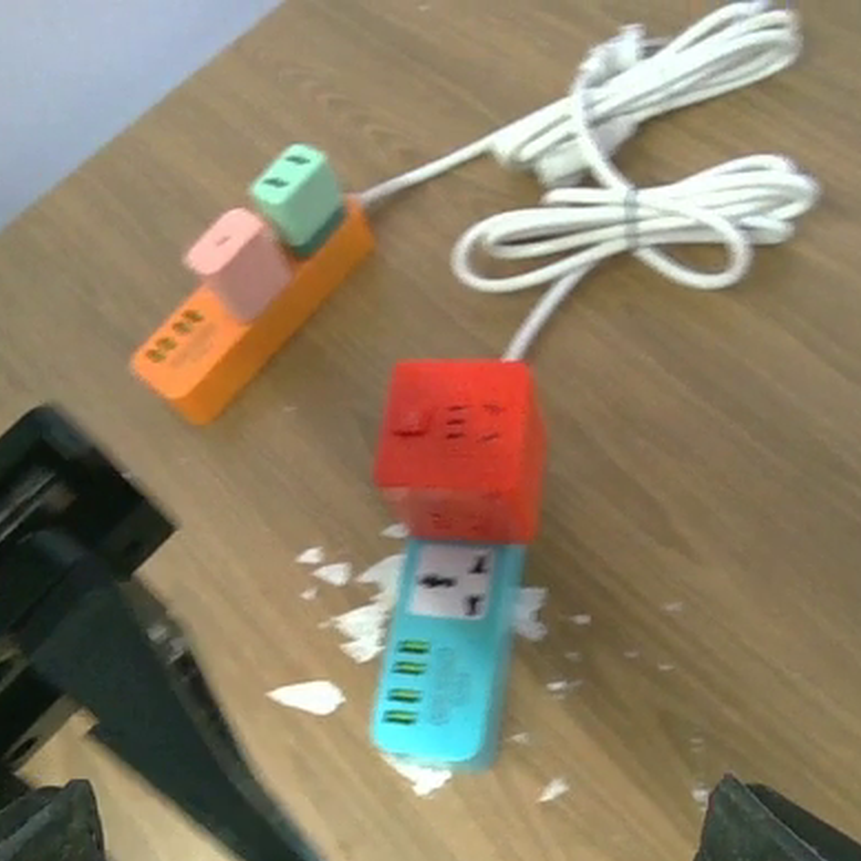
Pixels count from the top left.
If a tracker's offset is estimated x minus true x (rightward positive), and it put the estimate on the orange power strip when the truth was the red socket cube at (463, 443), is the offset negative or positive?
Negative

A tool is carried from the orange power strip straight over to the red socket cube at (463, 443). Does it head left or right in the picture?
Right

